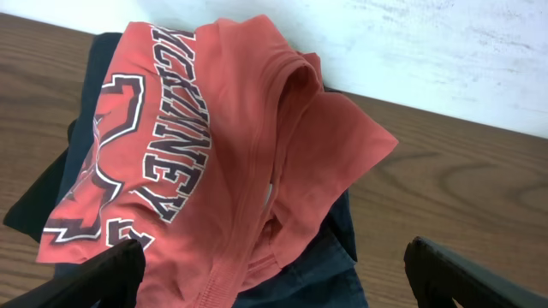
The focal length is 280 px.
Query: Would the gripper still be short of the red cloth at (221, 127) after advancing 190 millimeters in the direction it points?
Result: no
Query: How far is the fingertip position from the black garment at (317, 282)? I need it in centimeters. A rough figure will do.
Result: 14 centimeters
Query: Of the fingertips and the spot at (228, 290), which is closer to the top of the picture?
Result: the fingertips
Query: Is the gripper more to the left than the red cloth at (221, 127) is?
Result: no
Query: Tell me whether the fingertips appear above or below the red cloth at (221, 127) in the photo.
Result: below
